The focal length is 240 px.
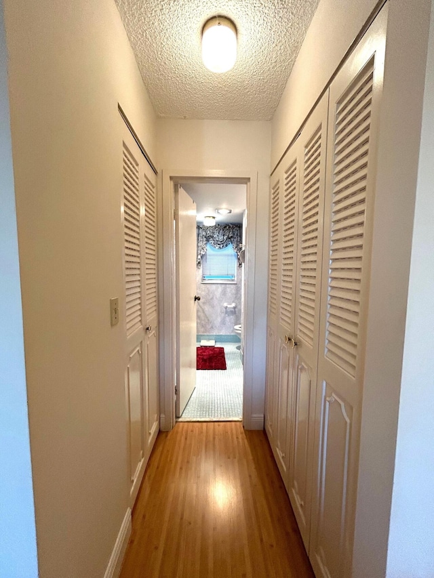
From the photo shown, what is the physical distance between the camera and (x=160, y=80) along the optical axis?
139 centimetres

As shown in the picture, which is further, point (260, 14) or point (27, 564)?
point (260, 14)

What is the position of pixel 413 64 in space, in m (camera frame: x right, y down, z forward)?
(0.42, -0.48, 0.50)

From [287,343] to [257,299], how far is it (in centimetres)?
57

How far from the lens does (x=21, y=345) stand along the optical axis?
503 mm

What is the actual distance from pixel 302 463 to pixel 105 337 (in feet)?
3.57

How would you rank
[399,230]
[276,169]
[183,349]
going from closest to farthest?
[399,230]
[276,169]
[183,349]

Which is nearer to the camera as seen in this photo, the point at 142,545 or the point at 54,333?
the point at 54,333

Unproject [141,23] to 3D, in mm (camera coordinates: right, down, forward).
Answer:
(-336, -1183, 1057)

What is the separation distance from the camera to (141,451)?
1.45m

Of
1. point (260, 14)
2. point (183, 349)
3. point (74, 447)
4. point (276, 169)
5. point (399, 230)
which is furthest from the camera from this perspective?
point (183, 349)

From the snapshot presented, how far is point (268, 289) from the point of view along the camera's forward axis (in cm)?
185

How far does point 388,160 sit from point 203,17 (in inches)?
43.0

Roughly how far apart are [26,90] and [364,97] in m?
0.88

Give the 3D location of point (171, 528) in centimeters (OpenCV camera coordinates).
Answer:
(-23, 121, 120)

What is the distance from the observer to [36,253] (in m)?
0.54

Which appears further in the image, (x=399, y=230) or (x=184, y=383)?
(x=184, y=383)

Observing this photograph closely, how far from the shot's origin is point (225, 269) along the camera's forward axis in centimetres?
454

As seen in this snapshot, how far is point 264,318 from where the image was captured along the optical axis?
1.88m

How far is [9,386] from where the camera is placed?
509 millimetres

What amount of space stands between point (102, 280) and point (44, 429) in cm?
50

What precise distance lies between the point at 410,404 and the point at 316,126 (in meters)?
1.07

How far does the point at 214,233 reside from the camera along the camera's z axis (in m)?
4.39
